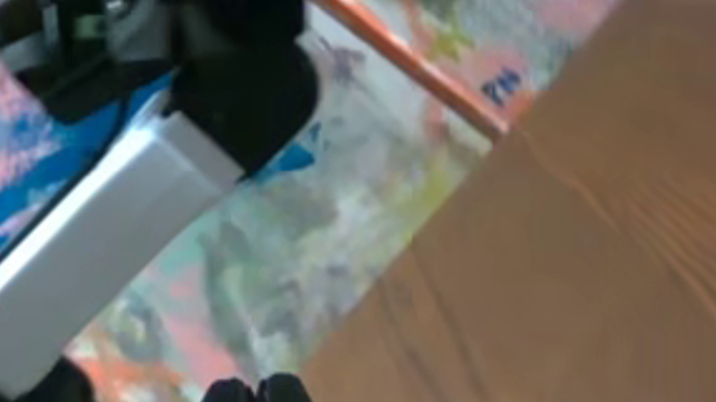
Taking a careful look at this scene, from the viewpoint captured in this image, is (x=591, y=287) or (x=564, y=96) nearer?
(x=591, y=287)

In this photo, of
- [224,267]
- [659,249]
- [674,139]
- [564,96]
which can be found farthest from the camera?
[224,267]

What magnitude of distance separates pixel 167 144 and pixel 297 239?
38.68 inches

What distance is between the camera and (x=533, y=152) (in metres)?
0.971

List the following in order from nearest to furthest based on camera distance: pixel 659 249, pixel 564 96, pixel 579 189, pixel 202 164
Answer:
pixel 202 164 < pixel 659 249 < pixel 579 189 < pixel 564 96

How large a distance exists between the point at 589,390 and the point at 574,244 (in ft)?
0.533

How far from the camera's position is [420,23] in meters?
1.239

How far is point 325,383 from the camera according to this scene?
3.492 ft

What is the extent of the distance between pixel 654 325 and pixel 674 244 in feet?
0.241

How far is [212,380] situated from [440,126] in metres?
0.598

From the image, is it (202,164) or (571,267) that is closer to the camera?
(202,164)

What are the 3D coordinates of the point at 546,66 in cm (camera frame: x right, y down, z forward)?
(28.3, -20.8, 128.5)

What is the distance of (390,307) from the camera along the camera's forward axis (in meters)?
1.034

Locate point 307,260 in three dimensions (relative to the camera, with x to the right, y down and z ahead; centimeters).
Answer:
(-8.8, 9.7, 138.0)

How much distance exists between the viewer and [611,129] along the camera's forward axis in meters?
0.877

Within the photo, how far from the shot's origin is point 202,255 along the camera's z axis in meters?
1.353

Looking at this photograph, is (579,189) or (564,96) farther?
(564,96)

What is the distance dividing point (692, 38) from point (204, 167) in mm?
628

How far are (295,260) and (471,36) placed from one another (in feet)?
1.512

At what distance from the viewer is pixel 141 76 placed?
0.380 meters

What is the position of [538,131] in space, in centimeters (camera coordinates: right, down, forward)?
(20.7, -8.3, 98.6)

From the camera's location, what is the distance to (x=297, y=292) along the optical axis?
1.403m

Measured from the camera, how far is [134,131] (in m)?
0.391
